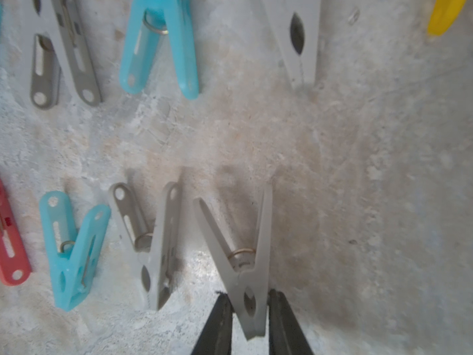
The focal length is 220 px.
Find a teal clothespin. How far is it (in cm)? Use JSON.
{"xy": [161, 13], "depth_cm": 8.4}
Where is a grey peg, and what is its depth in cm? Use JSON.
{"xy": [54, 41], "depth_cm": 9.3}
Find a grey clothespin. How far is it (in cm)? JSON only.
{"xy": [150, 248], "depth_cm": 10.4}
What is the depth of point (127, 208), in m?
0.105
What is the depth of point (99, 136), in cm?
10.9
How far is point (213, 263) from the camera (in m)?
0.106
